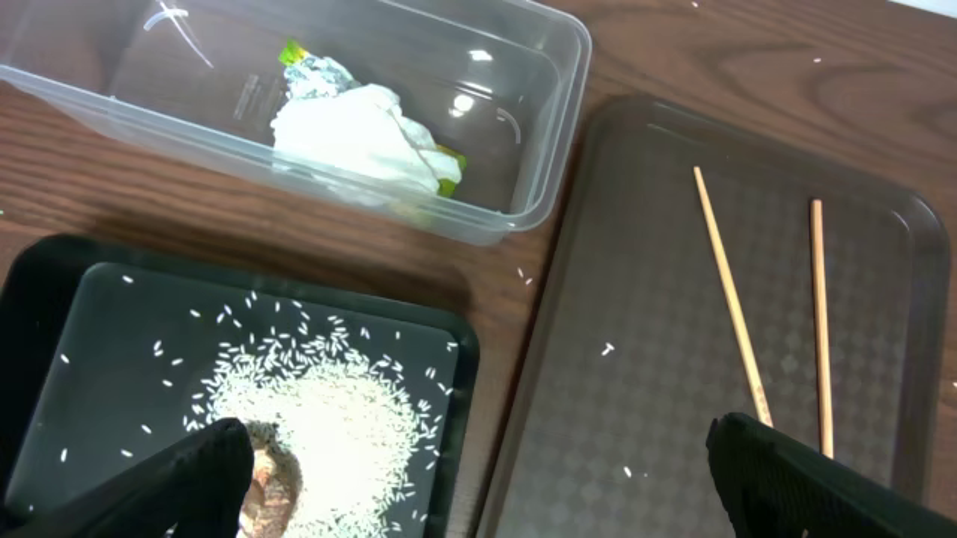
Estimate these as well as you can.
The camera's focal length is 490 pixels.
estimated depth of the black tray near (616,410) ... 338 mm
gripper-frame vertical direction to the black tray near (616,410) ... down
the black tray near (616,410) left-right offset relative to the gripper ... 95 mm to the right
